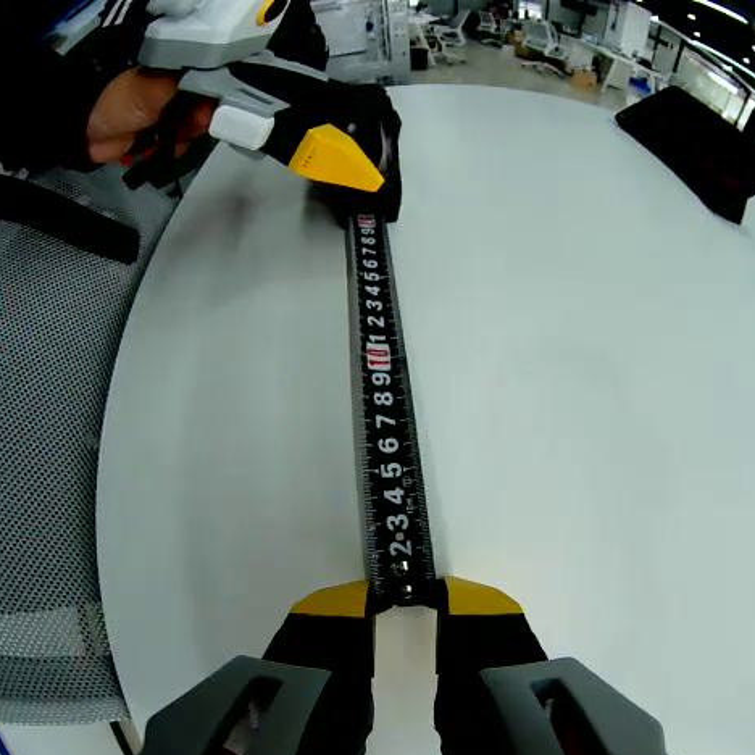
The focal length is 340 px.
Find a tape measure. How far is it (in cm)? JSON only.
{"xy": [400, 568], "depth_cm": 10.8}
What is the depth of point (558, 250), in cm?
17.7
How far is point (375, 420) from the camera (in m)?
0.132
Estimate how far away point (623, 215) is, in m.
0.191
